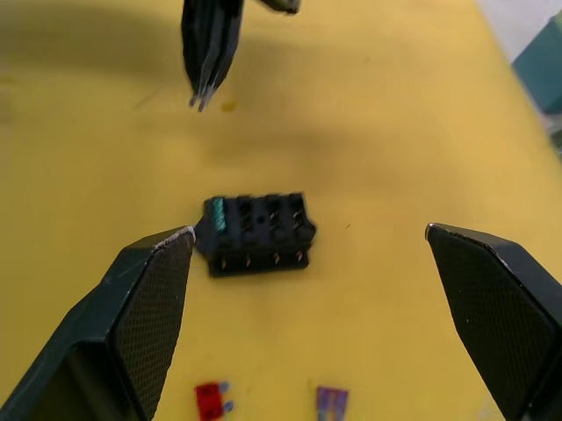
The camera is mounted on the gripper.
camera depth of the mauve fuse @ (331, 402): 0.19m
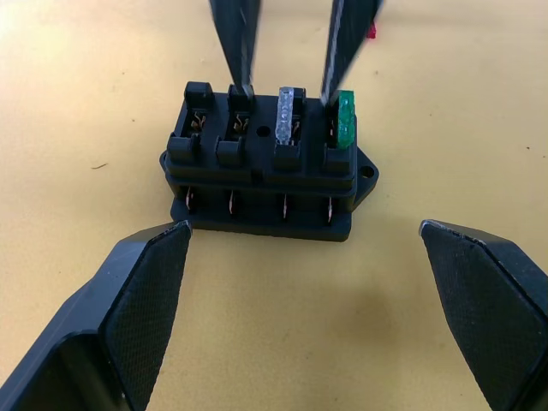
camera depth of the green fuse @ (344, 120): 0.10m
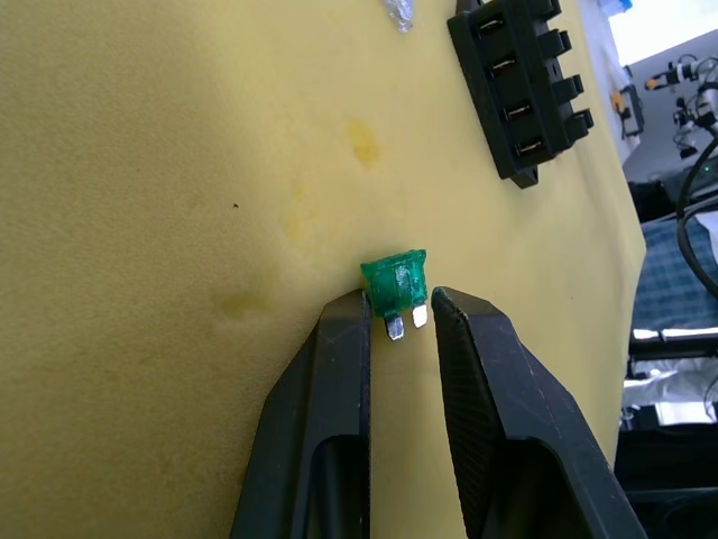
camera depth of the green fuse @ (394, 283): 0.10m
